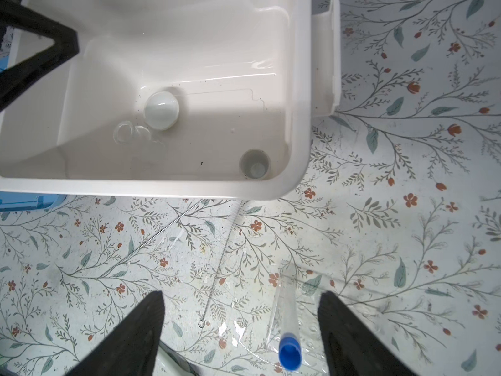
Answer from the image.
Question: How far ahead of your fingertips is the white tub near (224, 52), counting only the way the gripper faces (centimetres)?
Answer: roughly 31 centimetres

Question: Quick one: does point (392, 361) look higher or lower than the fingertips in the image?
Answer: lower

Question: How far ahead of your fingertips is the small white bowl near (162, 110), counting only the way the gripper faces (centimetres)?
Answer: roughly 33 centimetres

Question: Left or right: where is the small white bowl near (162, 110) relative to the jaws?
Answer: left

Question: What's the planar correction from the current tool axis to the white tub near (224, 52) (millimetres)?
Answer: left 21 millimetres / up 109 millimetres

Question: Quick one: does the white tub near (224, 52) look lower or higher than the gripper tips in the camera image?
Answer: higher

